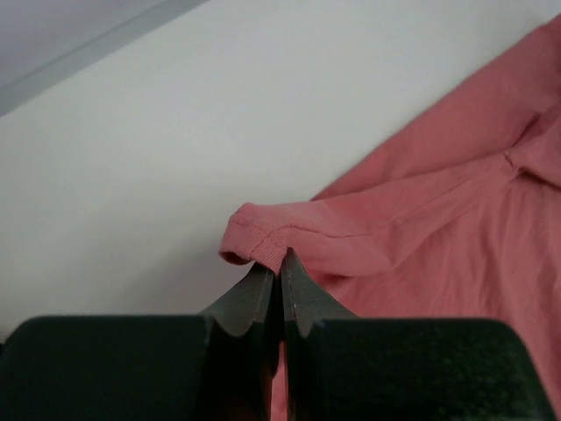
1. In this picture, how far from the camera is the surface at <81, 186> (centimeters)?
Somewhere near 27.1 cm.
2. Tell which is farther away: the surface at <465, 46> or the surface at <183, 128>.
The surface at <465, 46>, I'd say.
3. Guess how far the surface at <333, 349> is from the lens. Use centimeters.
Maybe 3.3 cm.
